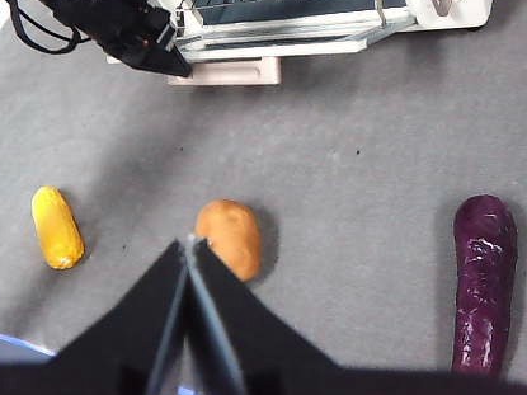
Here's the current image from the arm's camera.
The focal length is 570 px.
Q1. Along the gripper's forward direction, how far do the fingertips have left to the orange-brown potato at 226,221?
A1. 35.1 centimetres

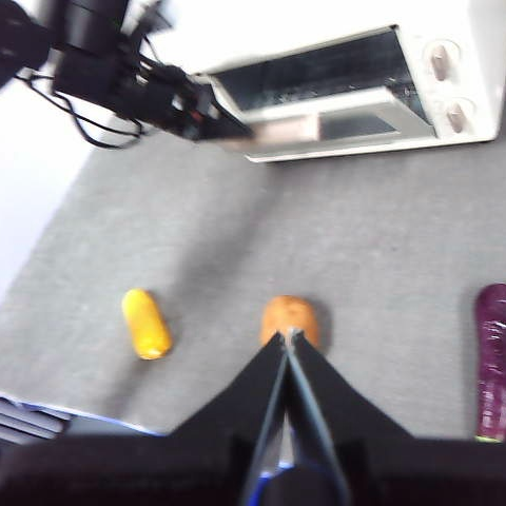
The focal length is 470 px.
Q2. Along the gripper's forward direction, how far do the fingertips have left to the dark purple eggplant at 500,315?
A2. 26.1 centimetres

